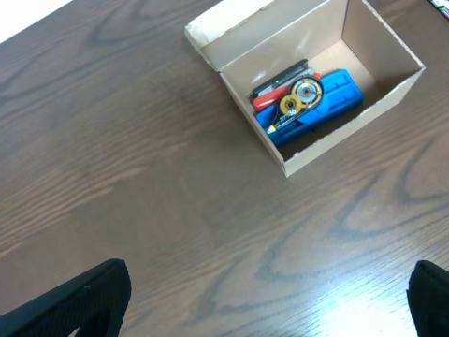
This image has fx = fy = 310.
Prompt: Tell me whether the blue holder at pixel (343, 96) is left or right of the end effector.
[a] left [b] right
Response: [b] right

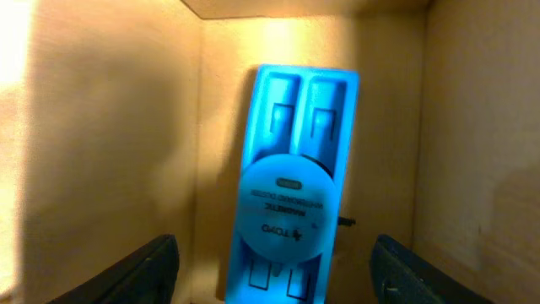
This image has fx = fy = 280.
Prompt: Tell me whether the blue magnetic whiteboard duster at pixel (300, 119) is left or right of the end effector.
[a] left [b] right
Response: [b] right

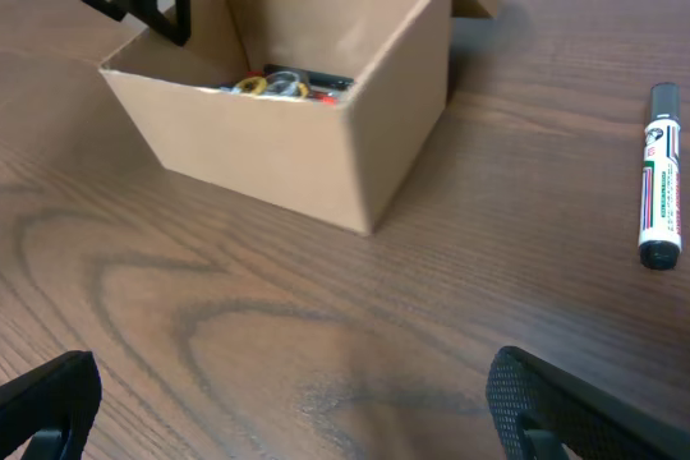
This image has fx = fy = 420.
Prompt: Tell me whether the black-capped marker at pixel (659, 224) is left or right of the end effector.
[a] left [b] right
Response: [b] right

